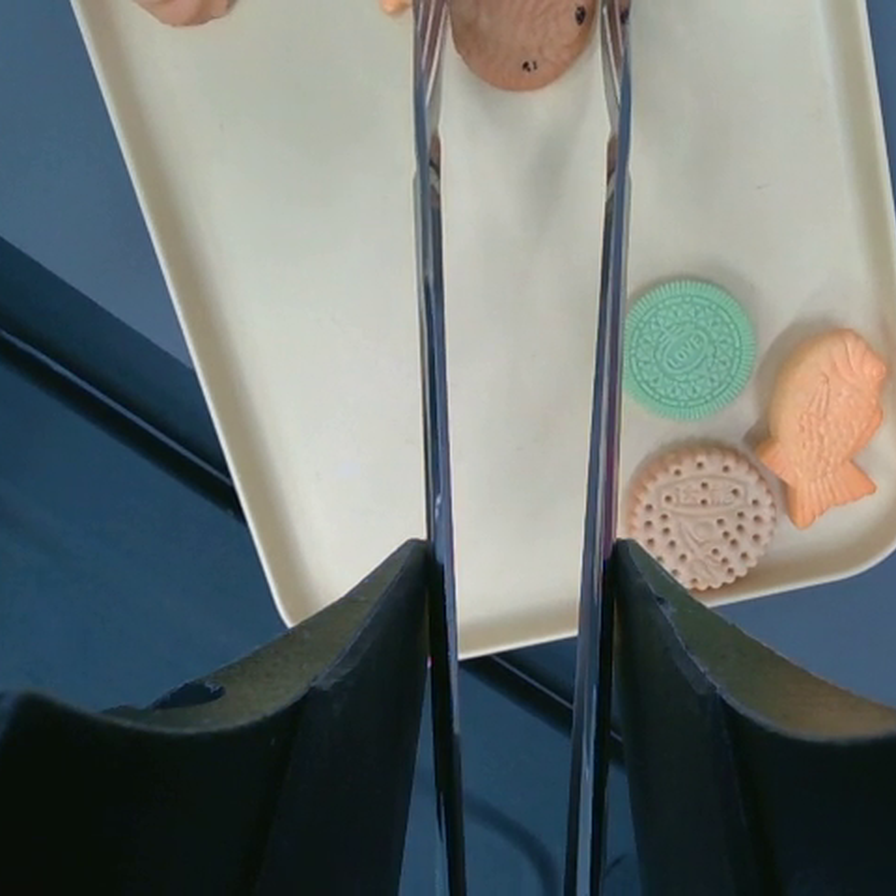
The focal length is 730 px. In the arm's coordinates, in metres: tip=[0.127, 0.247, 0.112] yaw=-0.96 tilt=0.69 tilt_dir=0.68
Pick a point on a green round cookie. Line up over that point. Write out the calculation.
Green round cookie: at (691, 336)
Going straight down, the gripper lands at: (541, 460)
Offset right in the picture ≈ 0.046 m
Offset up in the picture ≈ 0.042 m
Picture right, in the arm's axes = (cos(yaw), sin(yaw)) = (cos(-0.96), sin(-0.96)) = (0.574, -0.819)
Picture up, in the arm's axes = (-sin(yaw), cos(yaw)) = (0.819, 0.574)
Move = offset right × picture right + offset up × picture up = 0.046 × (0.574, -0.819) + 0.042 × (0.819, 0.574) = (0.061, -0.014) m
Target = tip + move = (0.127, 0.247) + (0.061, -0.014) = (0.188, 0.233) m
Length of the move = √(0.061² + (-0.014)²) = 0.063 m
Lined up before moving (within 0.02 m)? 0.063 ≥ 0.02, so no
